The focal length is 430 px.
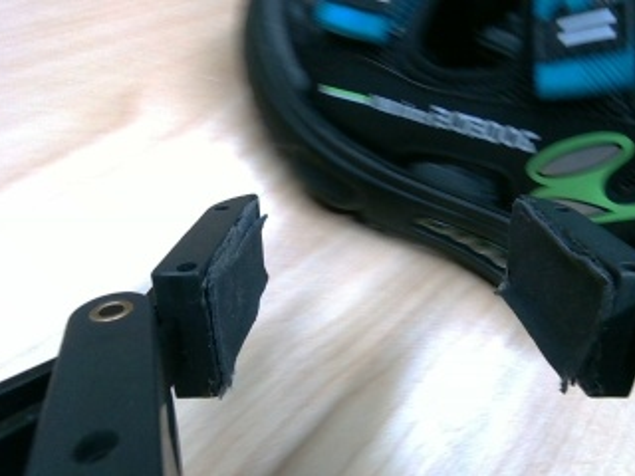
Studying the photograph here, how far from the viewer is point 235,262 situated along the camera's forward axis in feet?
0.27

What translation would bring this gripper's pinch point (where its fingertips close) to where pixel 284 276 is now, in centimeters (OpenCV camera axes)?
(-2.4, 1.6, 2.1)

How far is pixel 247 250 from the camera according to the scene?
3.44 inches

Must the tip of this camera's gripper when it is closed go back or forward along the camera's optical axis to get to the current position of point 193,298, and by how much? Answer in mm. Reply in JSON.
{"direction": "back", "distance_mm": 36}

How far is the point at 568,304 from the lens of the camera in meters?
0.07

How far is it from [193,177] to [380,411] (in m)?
0.09

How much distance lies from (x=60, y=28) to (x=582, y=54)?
0.557 feet

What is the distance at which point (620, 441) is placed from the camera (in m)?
0.12

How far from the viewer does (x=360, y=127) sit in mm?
124

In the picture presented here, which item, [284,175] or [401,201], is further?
[284,175]

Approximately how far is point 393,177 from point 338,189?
0.02 m

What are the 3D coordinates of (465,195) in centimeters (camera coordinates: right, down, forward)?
(4.3, -1.2, 12.1)

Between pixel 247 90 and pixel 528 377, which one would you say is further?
pixel 247 90

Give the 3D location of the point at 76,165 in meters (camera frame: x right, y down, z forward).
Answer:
(-0.071, -0.022, 0.135)

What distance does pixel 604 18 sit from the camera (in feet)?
0.30

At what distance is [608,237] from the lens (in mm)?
75

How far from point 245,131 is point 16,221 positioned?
0.07m

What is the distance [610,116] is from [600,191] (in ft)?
0.07

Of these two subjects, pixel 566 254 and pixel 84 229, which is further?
pixel 84 229

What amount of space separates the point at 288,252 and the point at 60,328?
2.39 inches

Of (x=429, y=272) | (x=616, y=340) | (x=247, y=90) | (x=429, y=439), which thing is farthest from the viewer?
(x=247, y=90)

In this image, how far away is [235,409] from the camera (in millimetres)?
108

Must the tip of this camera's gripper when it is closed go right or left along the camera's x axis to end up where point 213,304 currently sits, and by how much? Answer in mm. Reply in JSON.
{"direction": "left", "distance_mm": 32}

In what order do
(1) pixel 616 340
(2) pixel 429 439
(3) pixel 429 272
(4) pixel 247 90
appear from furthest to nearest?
(4) pixel 247 90 > (3) pixel 429 272 > (2) pixel 429 439 > (1) pixel 616 340

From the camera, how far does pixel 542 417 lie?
12.0 centimetres

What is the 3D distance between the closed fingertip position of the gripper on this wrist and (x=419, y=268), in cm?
3.9

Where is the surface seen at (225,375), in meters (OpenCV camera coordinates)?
(-0.016, 0.024, 0.077)
